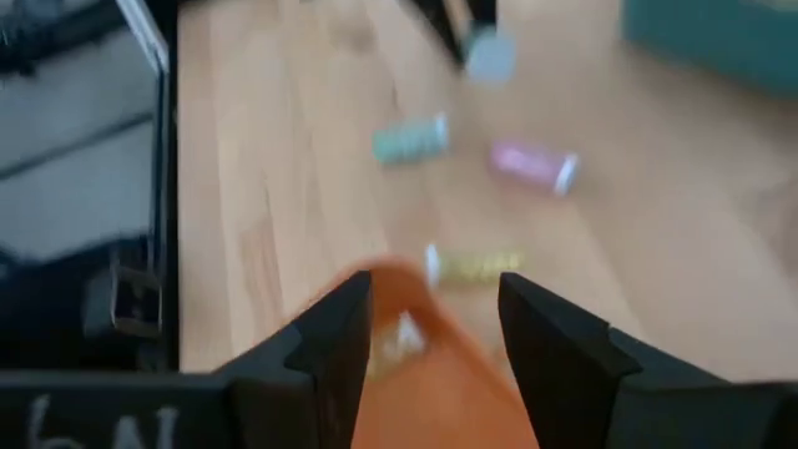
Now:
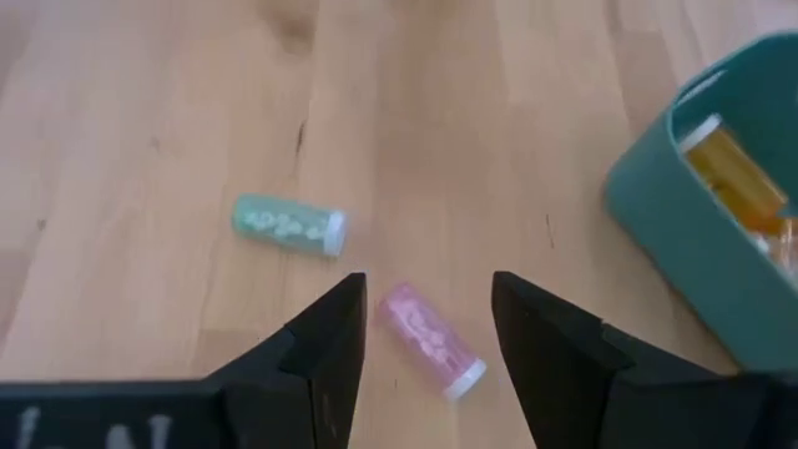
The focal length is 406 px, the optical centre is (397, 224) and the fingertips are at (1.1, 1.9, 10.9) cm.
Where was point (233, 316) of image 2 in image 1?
[400, 219]
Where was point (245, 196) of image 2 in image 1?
[375, 133]
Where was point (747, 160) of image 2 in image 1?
out of view
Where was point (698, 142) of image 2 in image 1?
out of view
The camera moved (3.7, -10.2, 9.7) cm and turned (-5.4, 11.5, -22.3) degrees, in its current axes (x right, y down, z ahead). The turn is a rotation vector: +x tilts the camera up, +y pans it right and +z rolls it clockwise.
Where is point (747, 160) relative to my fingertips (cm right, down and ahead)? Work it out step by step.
Same point in image 1: out of view, so can't triangulate
Depth by eye ≈ 24.3 cm
Right of the camera ≈ 21.3 cm
Down from the camera ≈ -3.9 cm
Offset = (right, down, depth) - fingertips = (21.3, -3.9, 24.3) - (1.1, 1.9, 10.9) = (20.2, -5.8, 13.4) cm
If I closed now, would that point be between the fingertips? no
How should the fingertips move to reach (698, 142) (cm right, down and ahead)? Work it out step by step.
Same point in image 1: out of view, so can't triangulate
Depth by eye ≈ 24.8 cm
Right of the camera ≈ 18.7 cm
Down from the camera ≈ -5.0 cm
Offset = (right, down, depth) - fingertips = (18.7, -5.0, 24.8) - (1.1, 1.9, 10.9) = (17.6, -6.9, 13.9) cm
If I closed now, would that point be between the fingertips? no
